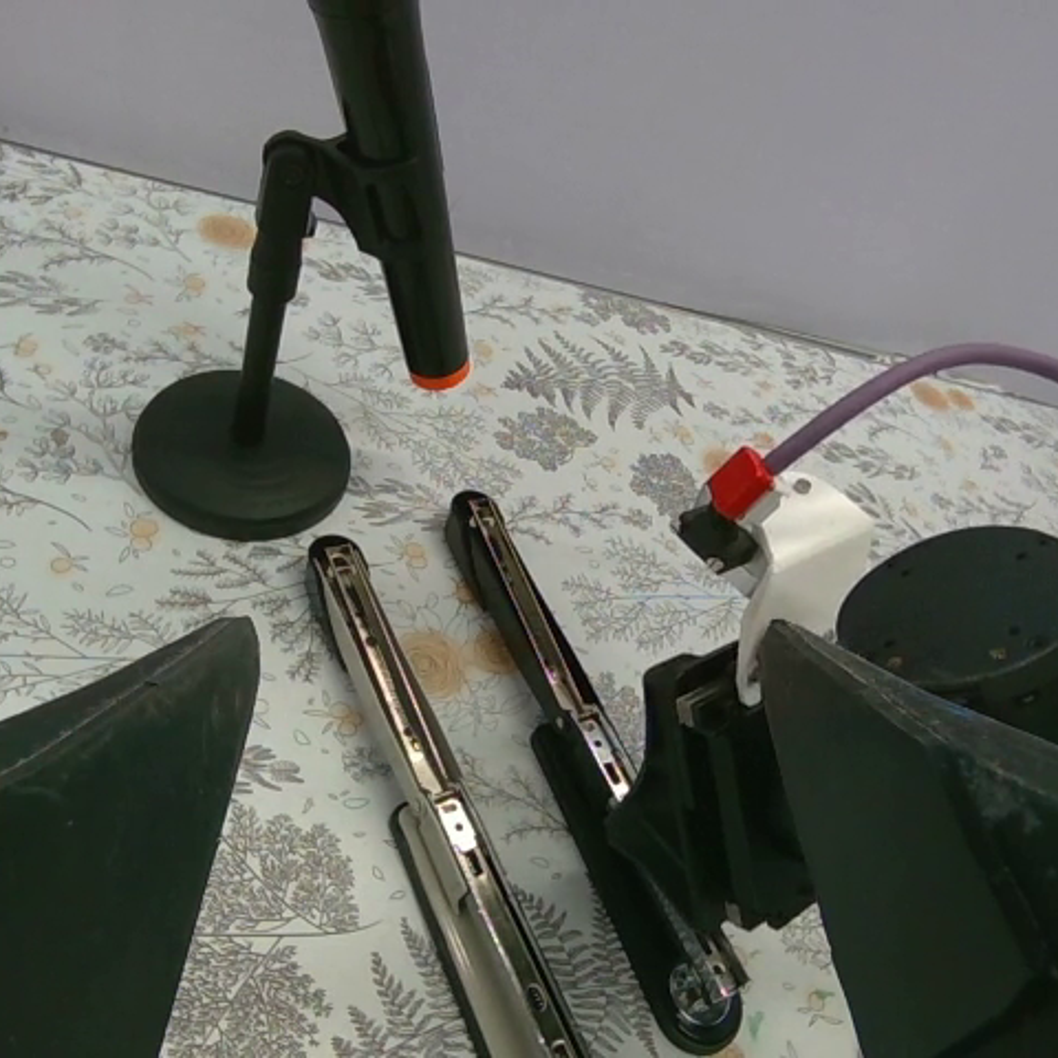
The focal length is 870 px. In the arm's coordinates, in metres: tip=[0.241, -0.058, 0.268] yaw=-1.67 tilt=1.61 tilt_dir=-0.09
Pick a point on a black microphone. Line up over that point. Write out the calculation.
Black microphone: pixel (371, 38)
Going straight down, the gripper lands at: (286, 999)
Gap right in the image ≈ -0.054 m (measured in the arm's xy plane; from this camera angle, the point appears right of the landing spot)
Gap up in the image ≈ 0.251 m
Image right, in the arm's axes = (cos(yaw), sin(yaw)) = (cos(-1.67), sin(-1.67)) = (-0.099, -0.995)
Image up, in the arm's axes = (-sin(yaw), cos(yaw)) = (0.995, -0.099)
Move = gap right × image right + gap up × image up = -0.054 × (-0.099, -0.995) + 0.251 × (0.995, -0.099) = (0.255, 0.029) m
New position = tip + move = (0.241, -0.058) + (0.255, 0.029) = (0.496, -0.029) m
Distance to move = √(0.255² + 0.029²) = 0.257 m
Lined up before moving (within 0.02 m)? 0.257 ≥ 0.02, so no
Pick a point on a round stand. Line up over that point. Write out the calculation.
Round stand: pixel (267, 490)
Going straight down, the gripper lands at: (286, 999)
Gap right in the image ≈ -0.055 m
Gap up in the image ≈ 0.233 m
Image right, in the arm's axes = (cos(yaw), sin(yaw)) = (cos(-1.67), sin(-1.67)) = (-0.099, -0.995)
Image up, in the arm's axes = (-sin(yaw), cos(yaw)) = (0.995, -0.099)
Move = gap right × image right + gap up × image up = -0.055 × (-0.099, -0.995) + 0.233 × (0.995, -0.099) = (0.237, 0.032) m
New position = tip + move = (0.241, -0.058) + (0.237, 0.032) = (0.478, -0.026) m
Distance to move = √(0.237² + 0.032²) = 0.239 m
Lined up before moving (within 0.02 m)? 0.239 ≥ 0.02, so no
